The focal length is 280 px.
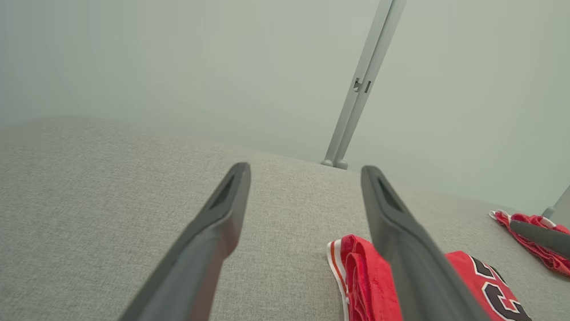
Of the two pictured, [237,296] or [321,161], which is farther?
[321,161]

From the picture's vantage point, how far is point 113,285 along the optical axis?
0.713 ft

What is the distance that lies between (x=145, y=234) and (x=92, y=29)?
0.610 m

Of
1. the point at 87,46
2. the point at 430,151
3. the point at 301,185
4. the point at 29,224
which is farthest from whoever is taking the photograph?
the point at 430,151

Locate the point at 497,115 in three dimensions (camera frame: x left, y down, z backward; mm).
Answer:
(-661, -142, -825)

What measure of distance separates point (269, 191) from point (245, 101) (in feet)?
1.382

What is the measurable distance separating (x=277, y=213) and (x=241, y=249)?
0.073 meters

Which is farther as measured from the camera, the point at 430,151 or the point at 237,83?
the point at 430,151

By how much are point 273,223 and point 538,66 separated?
953 mm

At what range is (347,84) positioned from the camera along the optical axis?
73.9 cm

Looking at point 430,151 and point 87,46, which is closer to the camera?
point 87,46

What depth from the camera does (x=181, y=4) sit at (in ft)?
2.063

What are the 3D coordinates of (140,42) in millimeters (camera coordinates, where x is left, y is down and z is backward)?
(340, -279, -658)

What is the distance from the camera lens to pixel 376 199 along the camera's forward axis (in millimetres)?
84

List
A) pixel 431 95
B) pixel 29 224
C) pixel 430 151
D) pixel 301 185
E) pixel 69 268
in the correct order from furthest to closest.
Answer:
pixel 430 151 → pixel 431 95 → pixel 301 185 → pixel 29 224 → pixel 69 268

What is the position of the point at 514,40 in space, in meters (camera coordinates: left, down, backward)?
(-0.640, -0.337, -0.726)

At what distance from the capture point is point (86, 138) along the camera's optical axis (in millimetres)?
390

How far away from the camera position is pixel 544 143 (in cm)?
89.0

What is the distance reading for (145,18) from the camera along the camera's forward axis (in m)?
0.636

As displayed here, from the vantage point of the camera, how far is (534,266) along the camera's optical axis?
0.382 metres

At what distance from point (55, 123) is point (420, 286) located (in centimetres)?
51.7

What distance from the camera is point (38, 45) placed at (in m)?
0.643
